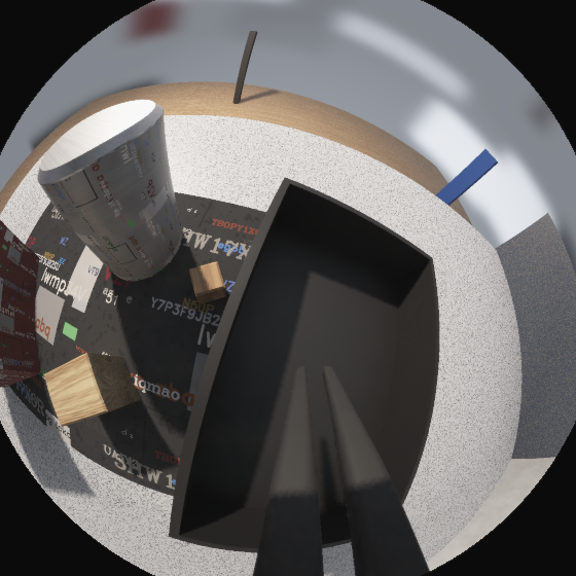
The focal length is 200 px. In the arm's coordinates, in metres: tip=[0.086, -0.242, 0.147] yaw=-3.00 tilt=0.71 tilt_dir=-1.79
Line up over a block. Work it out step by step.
Block: pixel (208, 283)
Where the gripper would land if lowered straight down: (280, 366)
Offset right in the picture ~ -0.053 m
Offset up in the picture ~ 0.050 m
Picture right, in the arm's axes = (cos(yaw), sin(yaw)) = (cos(-3.00), sin(-3.00)) = (-0.990, -0.141)
Picture up, in the arm's axes = (-sin(yaw), cos(yaw)) = (0.141, -0.990)
Move = offset right * picture right + offset up * picture up = -0.053 * (-0.990, -0.141) + 0.050 * (0.141, -0.990) = (0.060, -0.042) m
New position = tip + move = (0.086, -0.242) + (0.060, -0.042) = (0.146, -0.284) m
Distance to move = sqrt(0.060**2 + (-0.042)**2) = 0.073 m
Lined up before moving (within 0.02 m)? 0.073 >= 0.02, so no
